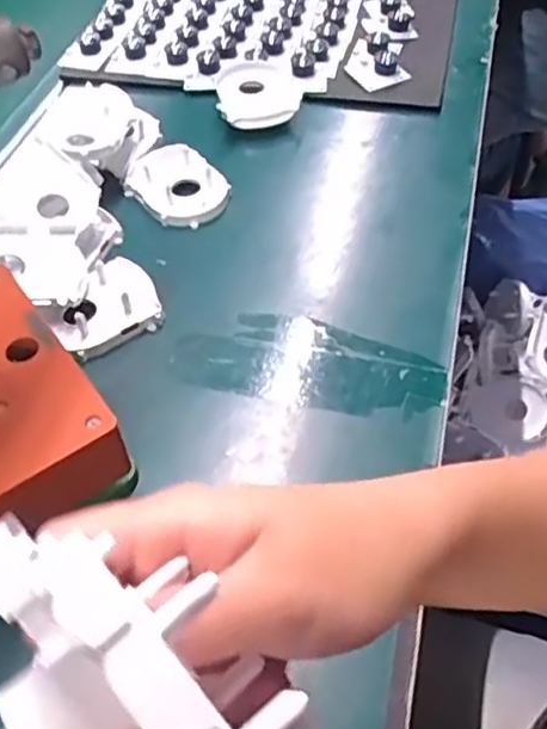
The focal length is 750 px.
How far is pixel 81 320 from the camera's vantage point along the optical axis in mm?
479

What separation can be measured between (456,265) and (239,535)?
38.1 centimetres

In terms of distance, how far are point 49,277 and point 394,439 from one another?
0.249 m

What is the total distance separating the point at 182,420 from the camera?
451 mm

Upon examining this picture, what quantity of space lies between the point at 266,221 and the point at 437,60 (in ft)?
0.868

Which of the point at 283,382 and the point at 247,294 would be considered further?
the point at 247,294

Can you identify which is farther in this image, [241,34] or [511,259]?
[511,259]

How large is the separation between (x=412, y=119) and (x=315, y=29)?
15.9cm

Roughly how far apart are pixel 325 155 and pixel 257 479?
1.006 feet

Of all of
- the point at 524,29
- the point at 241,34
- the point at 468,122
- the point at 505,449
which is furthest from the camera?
the point at 524,29

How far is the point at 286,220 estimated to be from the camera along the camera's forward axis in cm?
56.0

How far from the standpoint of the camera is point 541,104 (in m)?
1.013

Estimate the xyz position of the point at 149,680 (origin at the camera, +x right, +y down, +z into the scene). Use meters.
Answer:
(-0.025, 0.065, 0.157)

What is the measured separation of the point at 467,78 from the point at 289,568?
58.4 cm

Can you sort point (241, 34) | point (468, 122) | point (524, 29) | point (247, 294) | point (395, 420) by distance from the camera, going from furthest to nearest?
point (524, 29)
point (241, 34)
point (468, 122)
point (247, 294)
point (395, 420)

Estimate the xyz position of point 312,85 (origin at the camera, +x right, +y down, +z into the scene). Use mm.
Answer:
(34, -247, 652)

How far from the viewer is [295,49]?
0.687 meters

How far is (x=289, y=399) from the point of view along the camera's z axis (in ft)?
1.496

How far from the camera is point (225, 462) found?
1.423 feet

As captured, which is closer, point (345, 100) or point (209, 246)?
point (209, 246)

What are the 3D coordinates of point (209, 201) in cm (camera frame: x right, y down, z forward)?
(-4.8, -12.4, 55.9)

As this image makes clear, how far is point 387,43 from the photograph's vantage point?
68.5 centimetres

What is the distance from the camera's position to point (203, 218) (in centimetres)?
56.2
